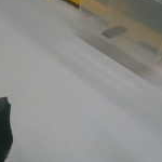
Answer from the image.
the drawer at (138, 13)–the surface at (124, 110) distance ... 100 millimetres
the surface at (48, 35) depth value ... 310 millimetres
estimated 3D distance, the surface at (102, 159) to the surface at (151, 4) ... 152 millimetres
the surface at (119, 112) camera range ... 221 millimetres
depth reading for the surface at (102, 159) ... 176 millimetres
